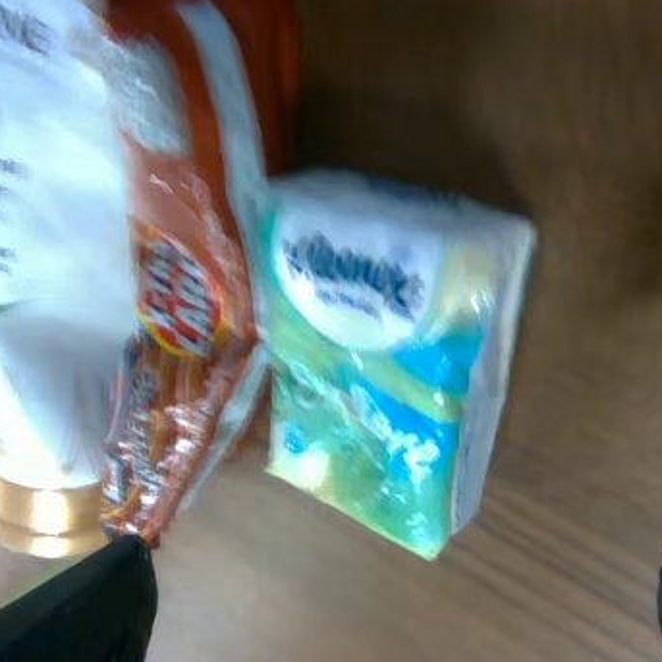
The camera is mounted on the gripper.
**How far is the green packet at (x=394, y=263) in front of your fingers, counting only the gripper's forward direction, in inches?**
About 1.3 inches along the axis.

